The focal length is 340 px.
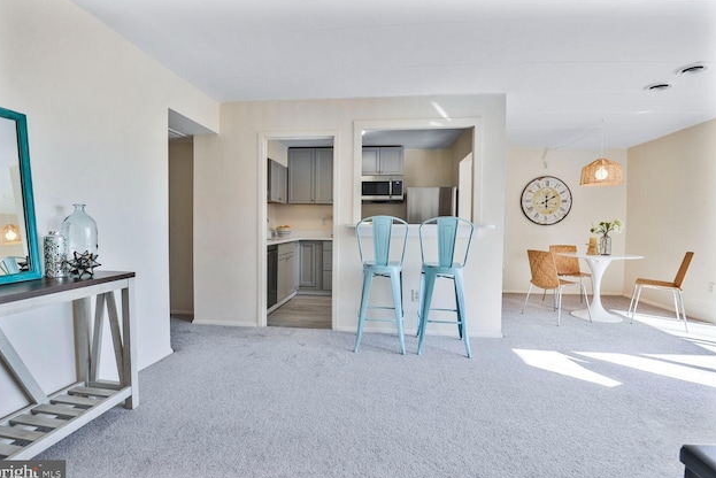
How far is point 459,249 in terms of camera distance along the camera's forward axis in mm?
3493

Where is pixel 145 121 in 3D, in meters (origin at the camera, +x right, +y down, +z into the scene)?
(-1.65, -0.91, 2.62)

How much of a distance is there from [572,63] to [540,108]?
1107 mm

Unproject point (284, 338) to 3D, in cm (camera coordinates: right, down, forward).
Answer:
(-72, 98, 332)

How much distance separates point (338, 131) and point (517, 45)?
1.77 meters

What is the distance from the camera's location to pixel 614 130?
182 inches

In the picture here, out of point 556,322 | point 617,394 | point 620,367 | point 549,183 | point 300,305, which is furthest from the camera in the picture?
point 549,183

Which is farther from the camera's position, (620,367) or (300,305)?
(300,305)

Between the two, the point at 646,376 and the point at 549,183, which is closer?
the point at 646,376

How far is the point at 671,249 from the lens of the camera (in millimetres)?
4712

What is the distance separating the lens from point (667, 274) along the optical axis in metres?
4.78

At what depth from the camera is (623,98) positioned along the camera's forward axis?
3.47m

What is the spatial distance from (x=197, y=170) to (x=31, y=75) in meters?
1.94

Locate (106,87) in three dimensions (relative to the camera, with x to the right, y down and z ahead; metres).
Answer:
(-1.69, -1.02, 2.27)

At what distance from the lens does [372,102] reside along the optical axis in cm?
352

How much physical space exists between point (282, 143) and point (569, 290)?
17.7 feet

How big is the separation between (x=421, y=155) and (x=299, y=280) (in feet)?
9.63

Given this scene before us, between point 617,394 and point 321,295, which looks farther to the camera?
point 321,295

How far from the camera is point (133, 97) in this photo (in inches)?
98.9

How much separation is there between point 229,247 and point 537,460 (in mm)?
3228

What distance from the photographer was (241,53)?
103 inches

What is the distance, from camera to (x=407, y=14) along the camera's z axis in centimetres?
210

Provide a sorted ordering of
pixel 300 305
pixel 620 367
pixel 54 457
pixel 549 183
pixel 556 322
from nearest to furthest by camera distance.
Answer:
pixel 54 457
pixel 620 367
pixel 556 322
pixel 300 305
pixel 549 183
